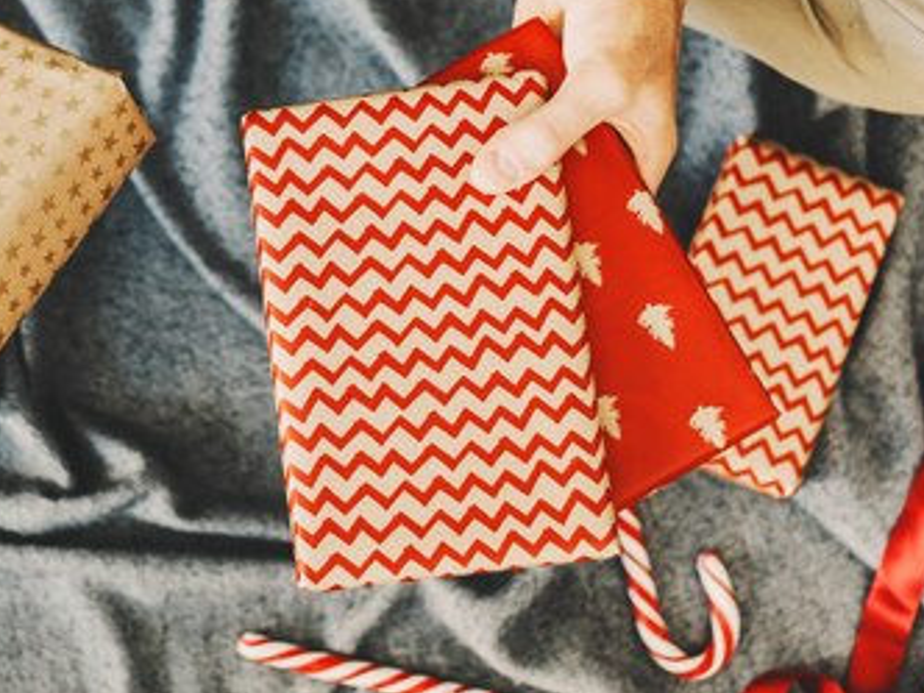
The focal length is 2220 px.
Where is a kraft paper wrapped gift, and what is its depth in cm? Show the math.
Position in the image: (421, 340)
Edge pixels: (371, 96), (471, 569)
Apparent size = √((471 - 371)² + (569 - 96)²) = 483 px
True size ≈ 18.7 cm
Depth = focal length × true size / apparent size = 2220 × 18.7 / 483 = 86.0 cm
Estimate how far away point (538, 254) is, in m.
0.858
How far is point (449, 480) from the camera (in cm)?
86.1
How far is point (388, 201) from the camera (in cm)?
86.1
